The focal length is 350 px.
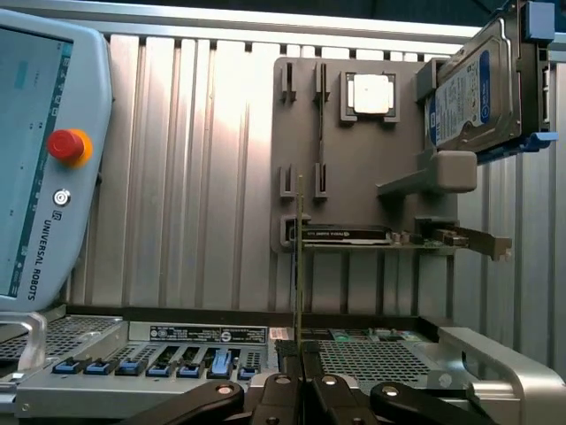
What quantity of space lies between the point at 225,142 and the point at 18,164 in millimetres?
208

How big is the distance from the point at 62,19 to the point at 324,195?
35.0 centimetres

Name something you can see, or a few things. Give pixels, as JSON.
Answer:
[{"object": "ram", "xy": [300, 258]}]

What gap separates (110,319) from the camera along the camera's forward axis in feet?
1.180

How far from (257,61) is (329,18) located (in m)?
0.099

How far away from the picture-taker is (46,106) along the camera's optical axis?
0.345 m

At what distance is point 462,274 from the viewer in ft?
1.285

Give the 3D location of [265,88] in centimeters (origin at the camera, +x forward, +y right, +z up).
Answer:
(39.0, -1.9, 14.4)

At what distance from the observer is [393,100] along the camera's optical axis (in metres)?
0.377

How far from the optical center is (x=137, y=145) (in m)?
0.382

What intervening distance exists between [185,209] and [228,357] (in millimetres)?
179

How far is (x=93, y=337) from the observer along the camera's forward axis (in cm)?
30.2

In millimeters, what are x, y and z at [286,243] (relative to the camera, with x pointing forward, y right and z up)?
(342, 5, -27)

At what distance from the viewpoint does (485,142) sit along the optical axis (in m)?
0.277

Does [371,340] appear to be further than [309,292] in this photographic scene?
No

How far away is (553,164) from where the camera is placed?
403mm

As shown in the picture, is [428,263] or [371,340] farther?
[428,263]
